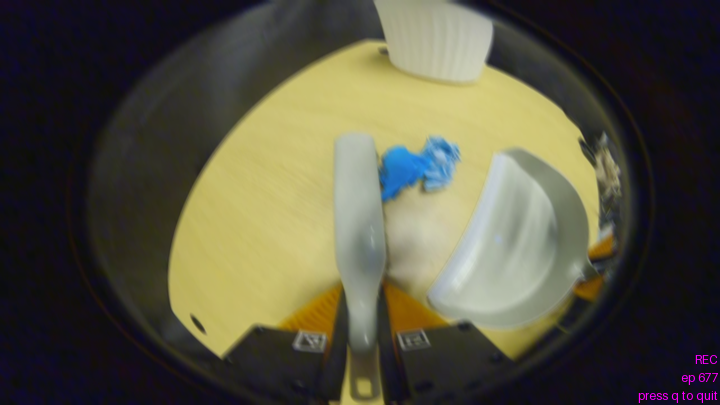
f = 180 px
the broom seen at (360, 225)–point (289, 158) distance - 13 centimeters.
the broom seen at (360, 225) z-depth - 12 centimeters.
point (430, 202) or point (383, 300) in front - Point (383, 300).
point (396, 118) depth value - 19 centimeters.
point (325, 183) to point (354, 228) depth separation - 6 centimeters.
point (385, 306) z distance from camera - 10 centimeters.
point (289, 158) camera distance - 19 centimeters.
